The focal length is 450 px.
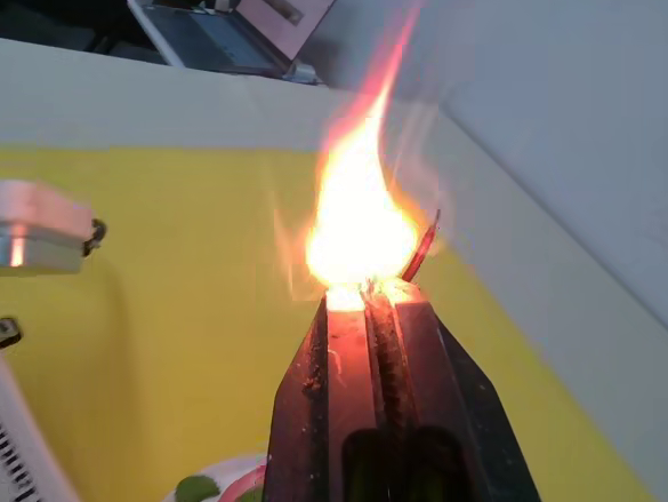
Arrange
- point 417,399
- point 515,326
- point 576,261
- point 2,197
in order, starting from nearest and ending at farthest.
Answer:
point 417,399 → point 2,197 → point 515,326 → point 576,261

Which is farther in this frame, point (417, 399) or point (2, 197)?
point (2, 197)

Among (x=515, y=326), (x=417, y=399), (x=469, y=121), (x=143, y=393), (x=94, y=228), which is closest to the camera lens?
(x=417, y=399)

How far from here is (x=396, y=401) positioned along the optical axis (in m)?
0.07

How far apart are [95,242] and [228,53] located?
0.94m

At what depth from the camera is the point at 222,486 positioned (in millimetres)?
198

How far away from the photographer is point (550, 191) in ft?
2.22

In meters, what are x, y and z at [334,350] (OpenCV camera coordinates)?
(0.000, 0.015, 0.070)

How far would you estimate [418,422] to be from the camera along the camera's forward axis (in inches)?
2.37

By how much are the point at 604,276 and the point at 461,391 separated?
24.78 inches

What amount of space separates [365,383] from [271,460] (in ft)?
0.05

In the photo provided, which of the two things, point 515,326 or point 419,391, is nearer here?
point 419,391

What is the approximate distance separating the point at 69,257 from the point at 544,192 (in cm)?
68.0

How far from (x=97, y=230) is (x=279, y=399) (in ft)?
0.49

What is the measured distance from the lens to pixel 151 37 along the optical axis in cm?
93.0

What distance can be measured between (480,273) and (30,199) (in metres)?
0.41

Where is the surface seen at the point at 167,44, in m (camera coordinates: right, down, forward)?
(-0.348, -0.432, 0.915)

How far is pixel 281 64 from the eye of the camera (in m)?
1.06

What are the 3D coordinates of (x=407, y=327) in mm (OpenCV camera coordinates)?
(12, 13, 74)

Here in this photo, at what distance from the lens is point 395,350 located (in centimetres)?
7.3

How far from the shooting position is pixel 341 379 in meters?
0.07

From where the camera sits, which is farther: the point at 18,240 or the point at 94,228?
the point at 94,228

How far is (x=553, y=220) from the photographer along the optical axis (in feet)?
2.16
